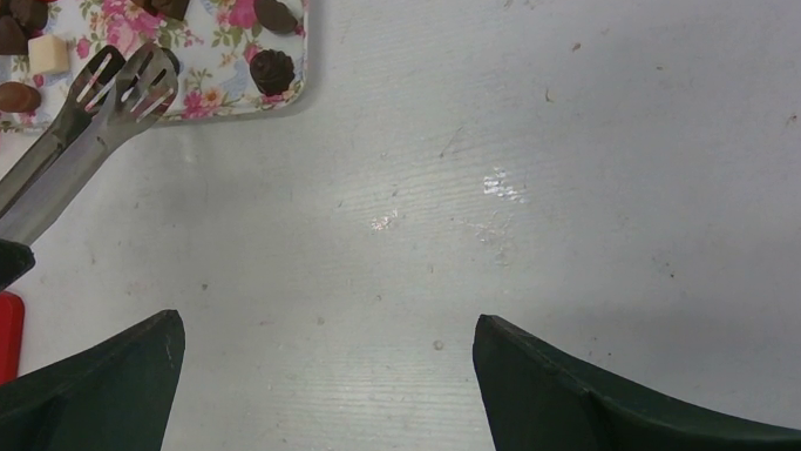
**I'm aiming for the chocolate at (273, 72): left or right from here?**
left

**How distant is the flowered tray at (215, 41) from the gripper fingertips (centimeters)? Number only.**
27.9

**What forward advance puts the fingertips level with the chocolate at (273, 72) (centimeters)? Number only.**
21.8

